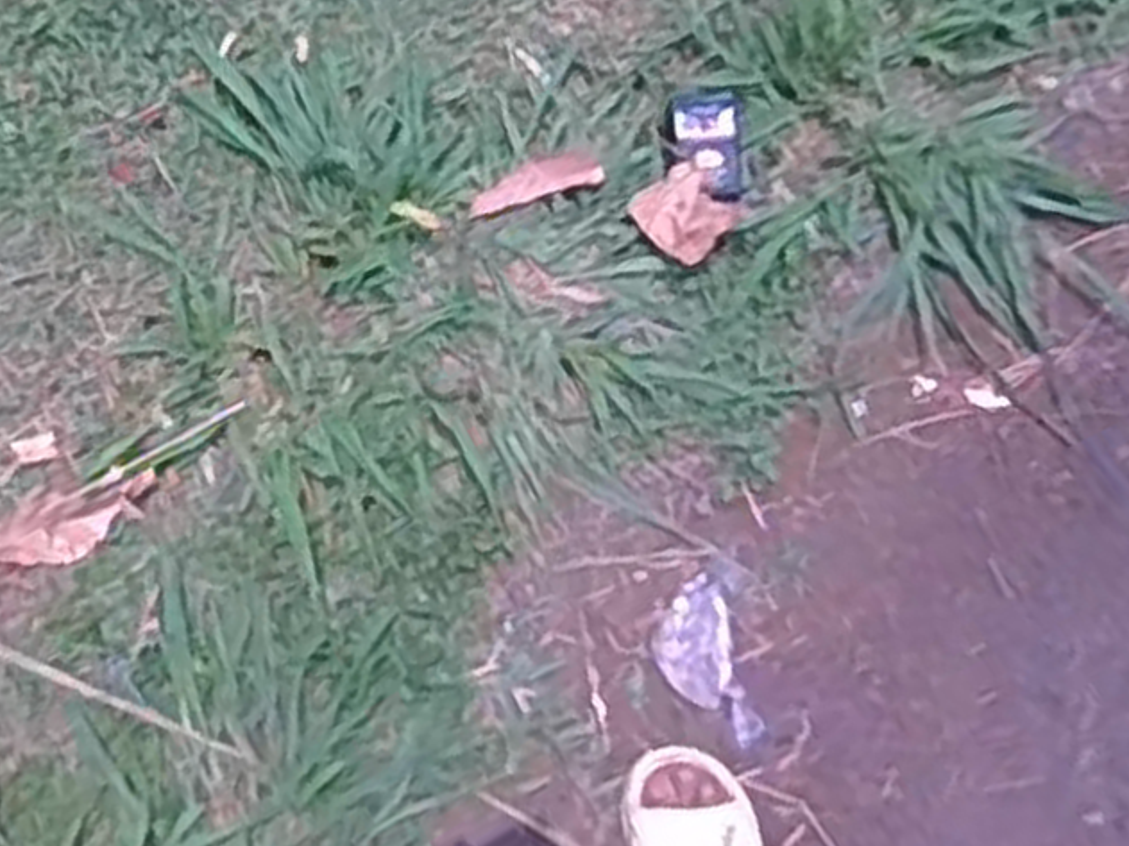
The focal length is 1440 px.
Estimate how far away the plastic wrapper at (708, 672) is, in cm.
133.4
